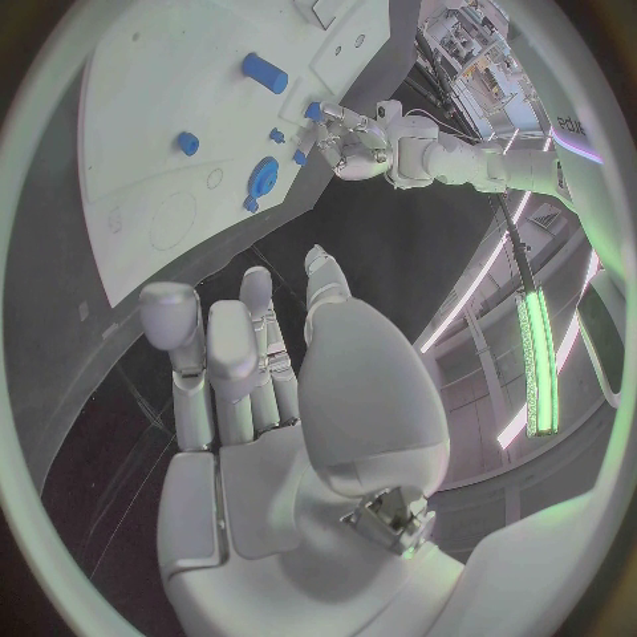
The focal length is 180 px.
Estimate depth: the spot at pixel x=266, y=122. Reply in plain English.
It's roughly 16.5 cm from the lens.
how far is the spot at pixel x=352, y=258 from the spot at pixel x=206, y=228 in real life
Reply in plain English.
Roughly 91.9 cm in a straight line.
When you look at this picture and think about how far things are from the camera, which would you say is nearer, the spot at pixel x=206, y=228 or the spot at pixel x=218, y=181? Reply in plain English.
It looks like the spot at pixel x=218, y=181 is nearer.
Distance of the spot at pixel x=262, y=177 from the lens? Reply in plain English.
23.0 cm or so.
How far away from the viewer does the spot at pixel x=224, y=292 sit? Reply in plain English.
I'd say 70.3 cm.
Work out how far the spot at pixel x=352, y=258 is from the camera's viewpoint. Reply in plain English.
Estimated at 102.7 cm.
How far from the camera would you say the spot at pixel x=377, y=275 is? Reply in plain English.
106.1 cm from the camera.
